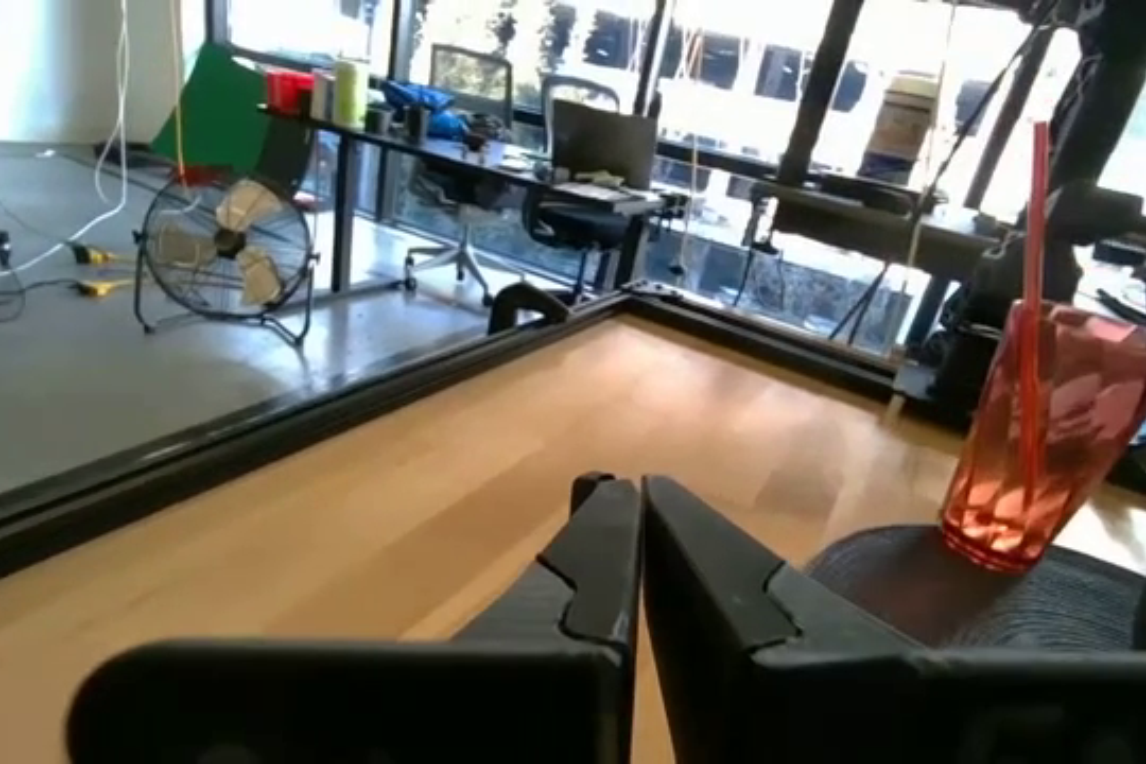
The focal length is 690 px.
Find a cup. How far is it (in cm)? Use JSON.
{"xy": [1100, 374], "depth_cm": 38.3}
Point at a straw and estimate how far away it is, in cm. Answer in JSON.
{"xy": [1030, 319], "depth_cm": 40.3}
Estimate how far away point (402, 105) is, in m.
2.191
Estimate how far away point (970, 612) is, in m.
0.391
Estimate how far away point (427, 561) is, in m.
0.354
